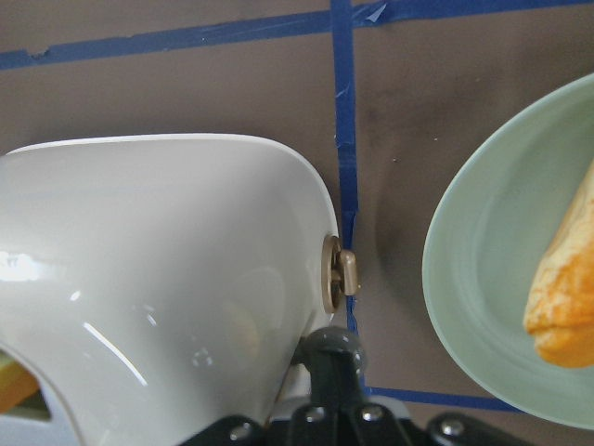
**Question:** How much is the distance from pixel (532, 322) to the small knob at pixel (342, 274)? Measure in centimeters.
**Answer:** 10.1cm

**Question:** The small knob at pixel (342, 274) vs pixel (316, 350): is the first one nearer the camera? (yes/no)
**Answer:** no

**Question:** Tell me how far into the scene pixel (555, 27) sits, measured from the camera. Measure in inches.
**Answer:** 7.5in

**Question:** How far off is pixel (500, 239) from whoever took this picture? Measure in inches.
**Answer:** 9.1in

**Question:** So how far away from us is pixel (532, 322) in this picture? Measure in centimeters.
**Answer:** 21.8cm

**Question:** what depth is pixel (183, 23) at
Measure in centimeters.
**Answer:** 22.8cm

